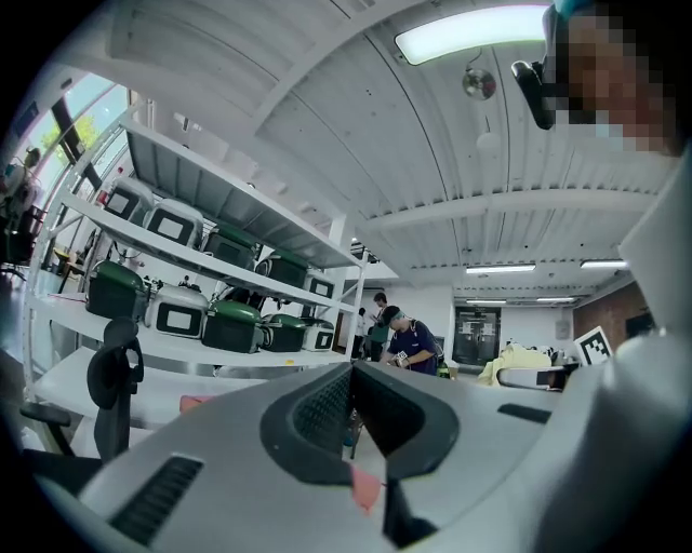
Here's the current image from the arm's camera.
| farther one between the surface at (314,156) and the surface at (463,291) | the surface at (463,291) |
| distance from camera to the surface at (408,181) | 5.5 feet |
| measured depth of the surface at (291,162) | 4.9 feet |
